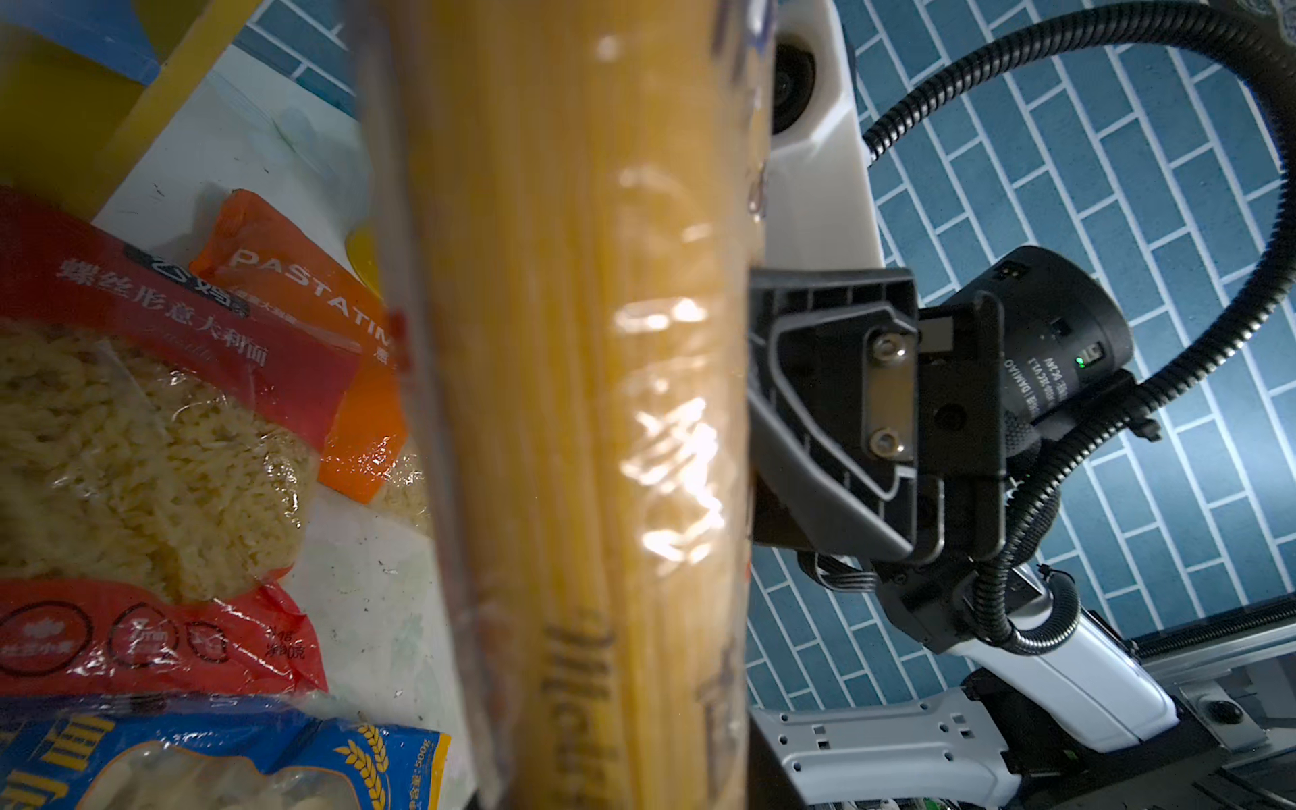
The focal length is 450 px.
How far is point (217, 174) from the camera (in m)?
0.353
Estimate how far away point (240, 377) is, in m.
0.230
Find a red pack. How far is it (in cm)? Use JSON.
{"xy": [169, 397], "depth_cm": 20.3}
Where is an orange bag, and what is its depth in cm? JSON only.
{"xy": [263, 260], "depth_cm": 31.3}
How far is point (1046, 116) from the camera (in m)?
0.498
